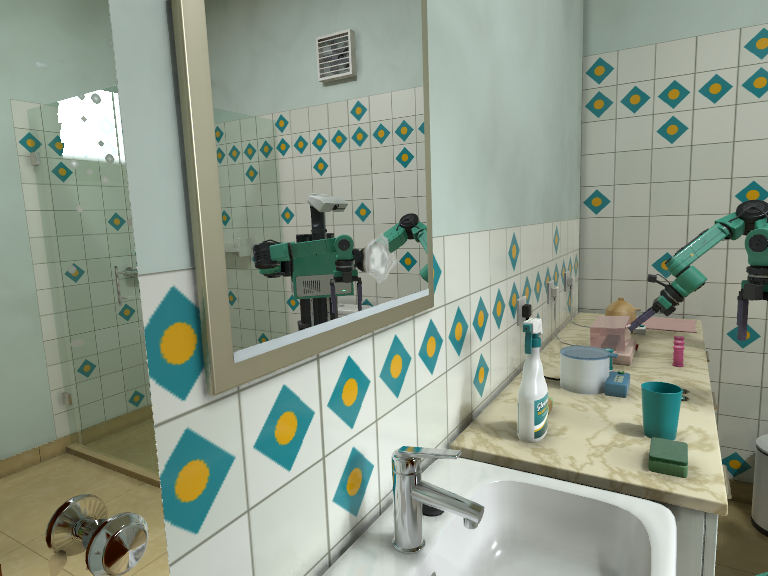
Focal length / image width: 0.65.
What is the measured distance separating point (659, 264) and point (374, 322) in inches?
78.02

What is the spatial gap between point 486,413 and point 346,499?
58.3cm

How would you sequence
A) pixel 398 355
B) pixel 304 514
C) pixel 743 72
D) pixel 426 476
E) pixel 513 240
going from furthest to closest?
1. pixel 743 72
2. pixel 513 240
3. pixel 426 476
4. pixel 398 355
5. pixel 304 514

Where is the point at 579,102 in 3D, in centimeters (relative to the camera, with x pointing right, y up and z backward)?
(91.0, 86.3, -233.8)

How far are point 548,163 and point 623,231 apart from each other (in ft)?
2.480

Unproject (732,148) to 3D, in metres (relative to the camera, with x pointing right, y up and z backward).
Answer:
(1.468, 0.588, -2.117)

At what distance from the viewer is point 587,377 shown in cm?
137.4

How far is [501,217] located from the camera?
140.7 centimetres

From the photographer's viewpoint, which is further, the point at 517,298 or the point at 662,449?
the point at 517,298

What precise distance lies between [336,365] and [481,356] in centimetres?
64.6

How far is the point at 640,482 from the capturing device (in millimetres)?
931

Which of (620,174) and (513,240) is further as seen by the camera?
(620,174)

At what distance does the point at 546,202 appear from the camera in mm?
1858

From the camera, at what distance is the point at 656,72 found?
2216 millimetres

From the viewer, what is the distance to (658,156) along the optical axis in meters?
2.257

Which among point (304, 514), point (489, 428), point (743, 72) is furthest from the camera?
point (743, 72)

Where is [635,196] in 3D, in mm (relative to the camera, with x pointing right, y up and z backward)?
(1164, 424, -2326)

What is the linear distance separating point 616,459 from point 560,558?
23.7cm

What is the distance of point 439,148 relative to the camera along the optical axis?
1036 mm

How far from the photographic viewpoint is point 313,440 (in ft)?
2.334

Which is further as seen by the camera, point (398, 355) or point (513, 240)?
point (513, 240)

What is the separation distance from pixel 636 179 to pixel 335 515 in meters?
2.155

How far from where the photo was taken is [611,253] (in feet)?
7.914
